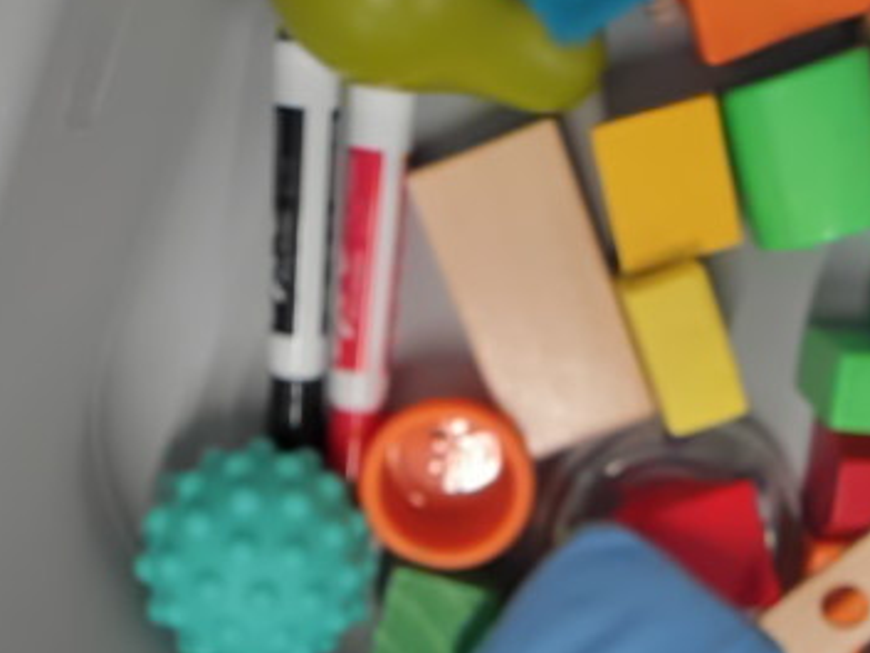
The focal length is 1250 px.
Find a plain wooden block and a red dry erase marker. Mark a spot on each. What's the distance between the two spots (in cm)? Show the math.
Plain wooden block: at (505, 211), depth ~ 35.4 cm
Red dry erase marker: at (379, 112), depth ~ 35.0 cm
Difference across the image ~ 4.4 cm
Depth difference = 35.4 - 35.0 = 0.4 cm
Distance = sqrt(difference across the image**2 + depth difference**2) = sqrt(4.4**2 + 0.4**2) = 4.4 cm
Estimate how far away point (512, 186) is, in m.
0.352
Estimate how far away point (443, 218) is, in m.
0.355
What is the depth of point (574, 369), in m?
0.367
